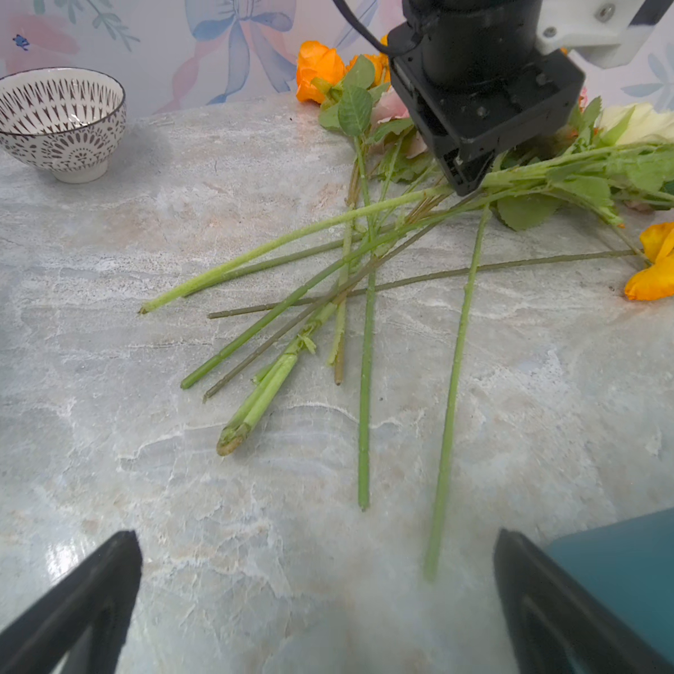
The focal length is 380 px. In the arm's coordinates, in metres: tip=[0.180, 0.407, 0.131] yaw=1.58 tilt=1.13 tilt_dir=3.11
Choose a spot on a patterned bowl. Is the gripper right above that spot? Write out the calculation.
Patterned bowl: pixel (52, 113)
Where the gripper would land: (291, 602)
Gap right in the picture: about -0.237 m
Gap up in the picture: about 0.356 m
Picture right, in the arm's axes = (cos(yaw), sin(yaw)) = (cos(1.58), sin(1.58)) = (-0.009, 1.000)
Picture up, in the arm's axes = (-sin(yaw), cos(yaw)) = (-1.000, -0.009)
Move = gap right * picture right + gap up * picture up = -0.237 * (-0.009, 1.000) + 0.356 * (-1.000, -0.009) = (-0.354, -0.240) m
Target = tip + move = (0.180, 0.407) + (-0.354, -0.240) = (-0.174, 0.167) m
Distance to move = sqrt((-0.354)^2 + (-0.240)^2) = 0.428 m
Lined up (within 0.02 m)? 0.428 >= 0.02, so no
